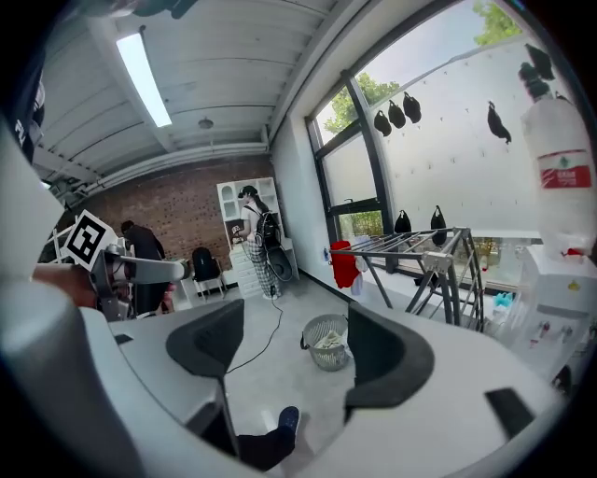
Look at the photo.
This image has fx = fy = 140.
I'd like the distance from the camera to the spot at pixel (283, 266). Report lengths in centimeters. 176.1 cm.
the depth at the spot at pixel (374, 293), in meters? 1.127 m.
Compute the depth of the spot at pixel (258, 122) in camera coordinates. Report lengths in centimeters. 208.0 cm.
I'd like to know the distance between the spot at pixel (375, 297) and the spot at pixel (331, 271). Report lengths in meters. 0.656 m.
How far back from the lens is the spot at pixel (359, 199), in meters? 1.451 m.
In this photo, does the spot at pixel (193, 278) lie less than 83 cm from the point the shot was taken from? No.
